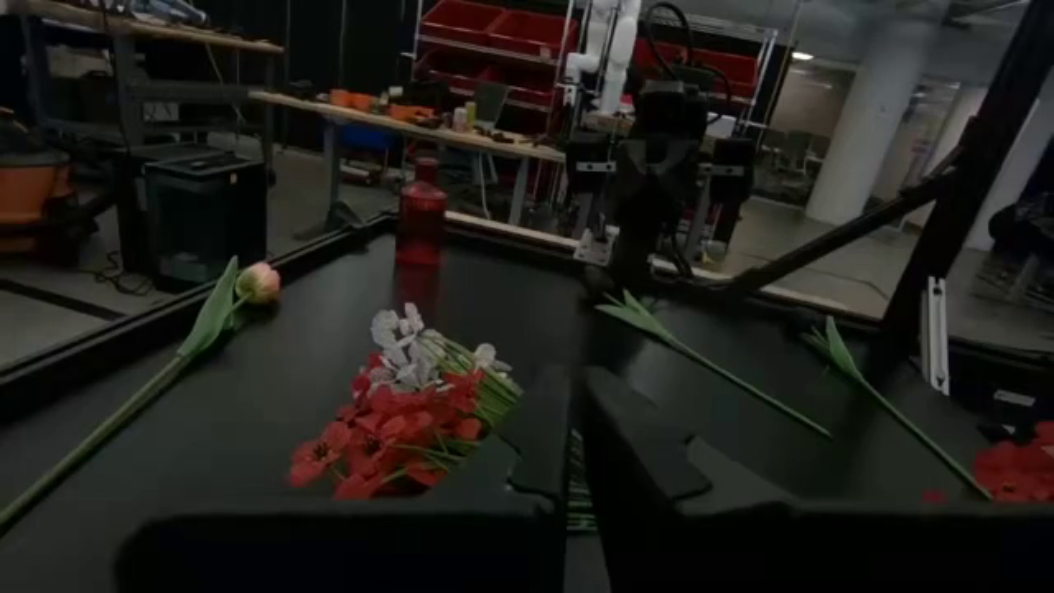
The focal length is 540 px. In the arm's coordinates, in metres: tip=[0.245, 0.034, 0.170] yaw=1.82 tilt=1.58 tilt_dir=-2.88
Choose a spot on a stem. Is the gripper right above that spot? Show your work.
Stem: at (155, 386)
Spot straight below the gripper: below the picture
Offset right in the picture ≈ -0.242 m
Offset up in the picture ≈ 0.226 m
Picture right, in the arm's axes = (cos(yaw), sin(yaw)) = (cos(1.82), sin(1.82)) = (-0.247, 0.969)
Picture up, in the arm's axes = (-sin(yaw), cos(yaw)) = (-0.969, -0.247)
Move = offset right × picture right + offset up × picture up = -0.242 × (-0.247, 0.969) + 0.226 × (-0.969, -0.247) = (-0.159, -0.290) m
New position = tip + move = (0.245, 0.034) + (-0.159, -0.290) = (0.086, -0.256) m
Distance to move = √((-0.159)² + (-0.290)²) = 0.331 m
Lined up (within 0.02 m)? 0.331 ≥ 0.02, so no
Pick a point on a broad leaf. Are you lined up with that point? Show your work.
Broad leaf: at (214, 313)
Spot straight below the gripper: below the picture
Offset right in the picture ≈ -0.241 m
Offset up in the picture ≈ 0.297 m
Picture right, in the arm's axes = (cos(yaw), sin(yaw)) = (cos(1.82), sin(1.82)) = (-0.247, 0.969)
Picture up, in the arm's axes = (-sin(yaw), cos(yaw)) = (-0.969, -0.247)
Move = offset right × picture right + offset up × picture up = -0.241 × (-0.247, 0.969) + 0.297 × (-0.969, -0.247) = (-0.228, -0.307) m
New position = tip + move = (0.245, 0.034) + (-0.228, -0.307) = (0.017, -0.273) m
Distance to move = √((-0.228)² + (-0.307)²) = 0.382 m
Lined up (within 0.02 m)? 0.382 ≥ 0.02, so no
